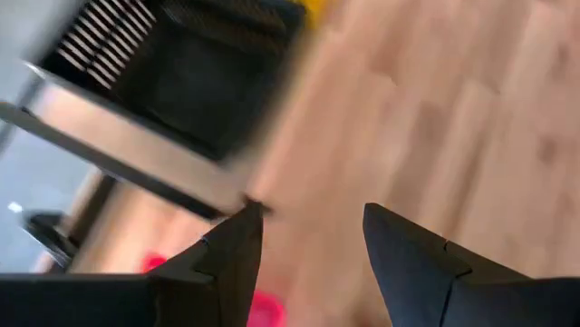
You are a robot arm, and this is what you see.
**Question:** How close are the fingertips to the black basket at pixel column 178, row 58, distance-wise in millimeters? No need to be exact.
**Answer:** 193

